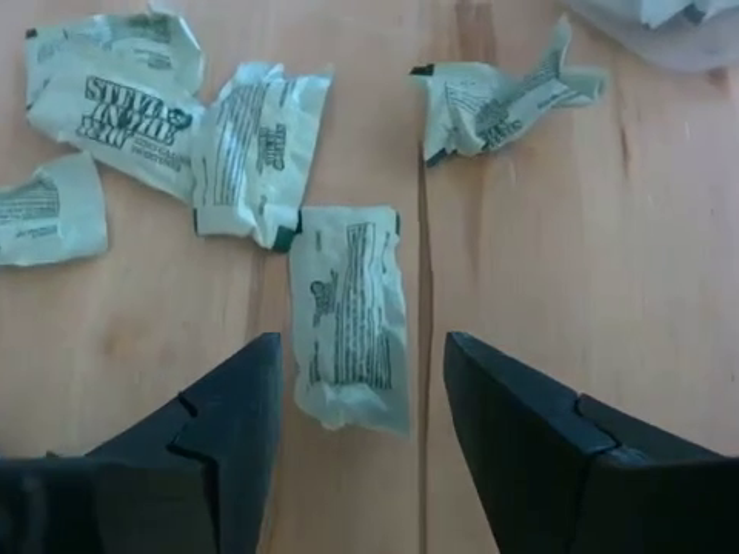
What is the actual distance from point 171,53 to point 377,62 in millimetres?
61

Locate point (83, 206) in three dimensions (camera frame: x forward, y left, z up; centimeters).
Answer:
(12.9, 7.7, 1.9)

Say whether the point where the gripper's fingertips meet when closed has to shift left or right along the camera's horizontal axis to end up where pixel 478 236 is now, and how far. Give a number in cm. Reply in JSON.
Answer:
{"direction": "right", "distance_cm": 2.7}

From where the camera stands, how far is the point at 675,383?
123mm

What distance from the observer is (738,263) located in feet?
0.435

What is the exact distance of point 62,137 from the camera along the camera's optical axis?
0.429ft

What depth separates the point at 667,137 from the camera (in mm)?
143

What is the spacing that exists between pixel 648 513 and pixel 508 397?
28mm

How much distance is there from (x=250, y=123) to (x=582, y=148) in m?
0.090

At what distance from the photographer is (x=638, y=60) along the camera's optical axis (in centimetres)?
15.0

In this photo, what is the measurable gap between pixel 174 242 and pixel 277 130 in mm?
41

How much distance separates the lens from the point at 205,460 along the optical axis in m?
0.056

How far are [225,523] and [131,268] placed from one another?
86mm

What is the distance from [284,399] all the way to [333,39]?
0.107 metres

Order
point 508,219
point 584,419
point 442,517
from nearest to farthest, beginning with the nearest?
point 584,419 < point 442,517 < point 508,219

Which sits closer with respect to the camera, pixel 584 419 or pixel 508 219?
pixel 584 419

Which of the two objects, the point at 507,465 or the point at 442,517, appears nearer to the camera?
the point at 507,465

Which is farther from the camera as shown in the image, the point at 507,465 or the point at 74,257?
the point at 74,257

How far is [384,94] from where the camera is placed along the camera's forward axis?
0.146 metres

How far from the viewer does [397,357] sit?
0.116 m

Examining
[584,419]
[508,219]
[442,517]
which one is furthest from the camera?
[508,219]

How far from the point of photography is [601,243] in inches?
5.24

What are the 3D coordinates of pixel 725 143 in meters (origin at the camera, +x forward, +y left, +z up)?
(0.143, -0.096, 0.036)

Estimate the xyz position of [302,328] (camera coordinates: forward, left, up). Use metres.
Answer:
(0.122, 0.017, -0.013)

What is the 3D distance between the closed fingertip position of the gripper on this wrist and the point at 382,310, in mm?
15

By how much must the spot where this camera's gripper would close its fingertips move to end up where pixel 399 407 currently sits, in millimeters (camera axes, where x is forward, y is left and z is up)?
(1, -6, -10)

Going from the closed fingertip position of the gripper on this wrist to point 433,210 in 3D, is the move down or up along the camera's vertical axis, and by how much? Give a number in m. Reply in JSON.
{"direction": "up", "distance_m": 0.036}
